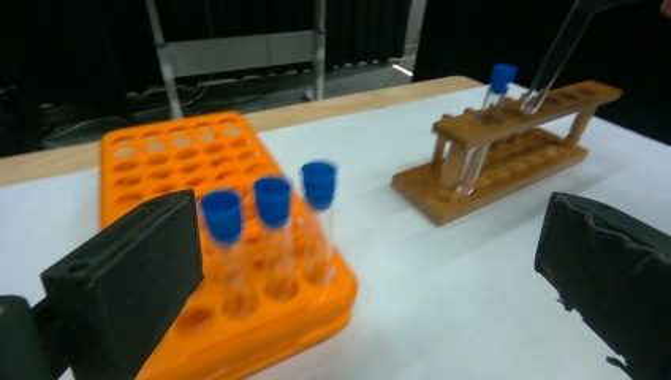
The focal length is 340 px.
The estimated depth of the orange rack located at (182, 159) from the camera is 11.1 inches.
Straight-line distance, the orange rack located at (182, 159) to pixel (222, 306): 6.1 inches.
The z-distance from the camera to pixel (486, 341) is 8.5 inches.
Comparing pixel (222, 306) with pixel (557, 333), the object at greater depth is pixel (557, 333).
The distance between the lens and pixel (636, 146) is 17.5 inches.
Pixel (415, 192) lies at roughly 12.3 inches from the camera.
Pixel (633, 122) sits 34.9 inches from the camera.
The camera depth at pixel (402, 306) is 9.2 inches.
